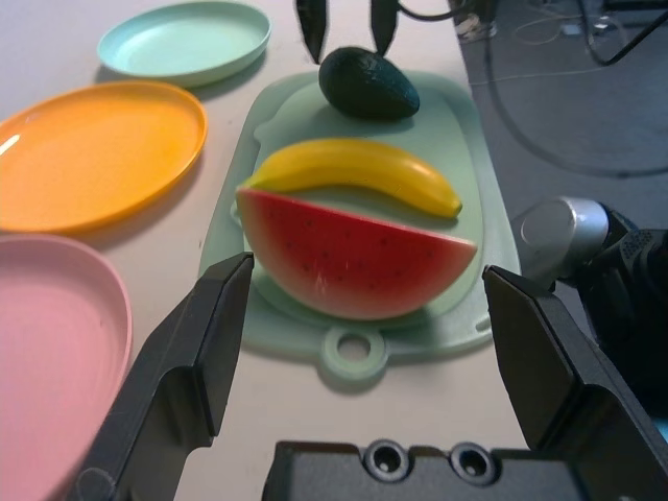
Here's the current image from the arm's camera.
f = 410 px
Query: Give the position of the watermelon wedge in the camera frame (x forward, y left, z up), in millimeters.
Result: (224, -9, -7)
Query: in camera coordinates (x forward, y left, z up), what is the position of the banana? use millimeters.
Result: (312, -33, 65)
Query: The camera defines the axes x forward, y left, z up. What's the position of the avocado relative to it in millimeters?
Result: (371, -27, 152)
